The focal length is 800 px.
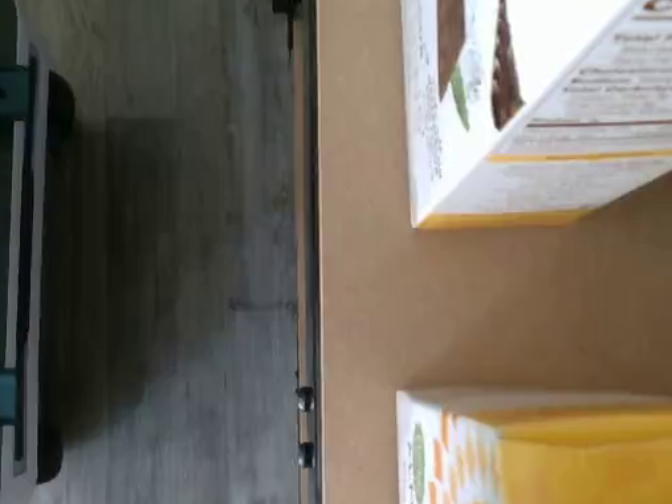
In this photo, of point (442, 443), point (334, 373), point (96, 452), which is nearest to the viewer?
point (442, 443)

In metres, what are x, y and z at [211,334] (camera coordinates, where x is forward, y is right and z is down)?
(0.981, -0.153, 0.101)

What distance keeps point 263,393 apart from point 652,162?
83.4 centimetres

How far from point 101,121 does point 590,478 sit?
0.975 meters

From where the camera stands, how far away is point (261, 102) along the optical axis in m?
1.030

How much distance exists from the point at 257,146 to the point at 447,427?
2.900ft

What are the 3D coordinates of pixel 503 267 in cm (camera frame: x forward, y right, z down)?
(26.3, 5.5, 0.5)

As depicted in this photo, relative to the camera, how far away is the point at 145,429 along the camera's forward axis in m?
0.960

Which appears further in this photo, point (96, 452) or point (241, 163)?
point (241, 163)

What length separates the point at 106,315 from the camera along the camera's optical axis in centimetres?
97.7

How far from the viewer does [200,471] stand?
95.6 centimetres

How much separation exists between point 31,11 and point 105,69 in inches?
4.78

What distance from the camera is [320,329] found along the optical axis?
0.853 feet

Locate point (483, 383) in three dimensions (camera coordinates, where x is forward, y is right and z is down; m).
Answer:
(0.258, 0.048, 0.043)

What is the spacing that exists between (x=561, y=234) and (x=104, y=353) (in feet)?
2.621

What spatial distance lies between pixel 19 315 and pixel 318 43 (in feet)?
1.577

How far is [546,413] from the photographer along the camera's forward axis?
141 mm

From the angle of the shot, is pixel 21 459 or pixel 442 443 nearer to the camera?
pixel 442 443

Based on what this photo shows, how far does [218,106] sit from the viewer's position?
1.025 metres

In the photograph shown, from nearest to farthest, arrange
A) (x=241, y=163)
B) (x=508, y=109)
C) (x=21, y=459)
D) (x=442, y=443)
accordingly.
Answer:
(x=508, y=109) < (x=442, y=443) < (x=21, y=459) < (x=241, y=163)

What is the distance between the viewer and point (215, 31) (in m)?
1.040

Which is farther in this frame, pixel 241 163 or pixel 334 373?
pixel 241 163

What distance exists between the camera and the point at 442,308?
10.24 inches
